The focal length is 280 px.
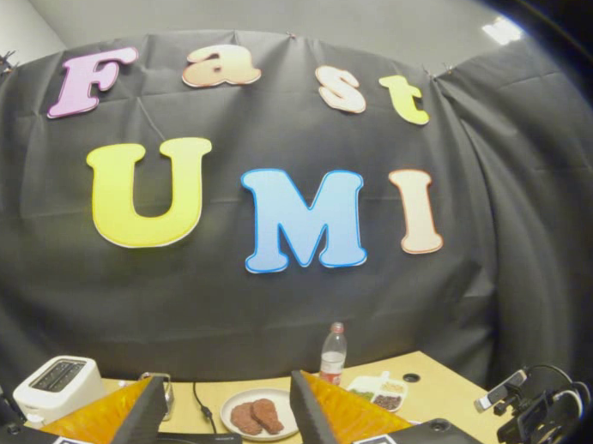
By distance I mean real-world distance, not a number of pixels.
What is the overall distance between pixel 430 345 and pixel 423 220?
507 millimetres

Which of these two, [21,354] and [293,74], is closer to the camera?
[21,354]

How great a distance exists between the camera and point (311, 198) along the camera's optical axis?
2.515 feet

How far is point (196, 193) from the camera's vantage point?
654mm

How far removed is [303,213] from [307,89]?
508mm

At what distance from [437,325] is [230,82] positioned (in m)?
1.174

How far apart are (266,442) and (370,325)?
1.624ft

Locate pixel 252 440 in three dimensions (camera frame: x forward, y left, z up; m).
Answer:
(0.390, 0.052, -0.506)

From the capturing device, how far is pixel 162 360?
58.9cm

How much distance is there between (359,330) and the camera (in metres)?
0.760

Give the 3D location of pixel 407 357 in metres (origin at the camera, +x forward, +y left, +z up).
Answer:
(0.770, -0.409, -0.481)

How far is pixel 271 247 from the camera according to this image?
0.704 m

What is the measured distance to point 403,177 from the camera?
34.21 inches

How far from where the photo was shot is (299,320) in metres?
0.710

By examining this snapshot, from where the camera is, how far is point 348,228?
77.5cm

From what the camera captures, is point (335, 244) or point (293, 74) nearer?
point (335, 244)

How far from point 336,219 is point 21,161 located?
0.968 m

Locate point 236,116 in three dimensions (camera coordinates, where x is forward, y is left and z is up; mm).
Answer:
(747, 156, 361)

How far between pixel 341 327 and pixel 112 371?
0.663 meters

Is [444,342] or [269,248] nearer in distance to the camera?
[269,248]

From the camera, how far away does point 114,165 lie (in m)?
0.590
